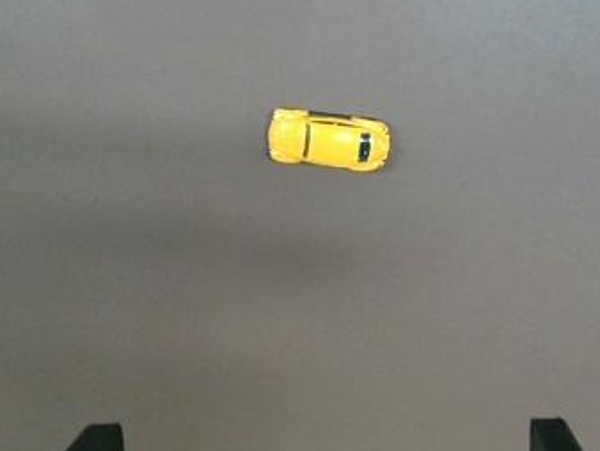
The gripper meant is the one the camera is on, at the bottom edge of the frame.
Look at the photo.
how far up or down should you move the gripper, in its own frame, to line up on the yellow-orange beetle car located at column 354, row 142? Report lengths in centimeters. Up: 4.2 centimeters.
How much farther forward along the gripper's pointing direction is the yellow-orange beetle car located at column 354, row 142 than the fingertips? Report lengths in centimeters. 42.7 centimeters.
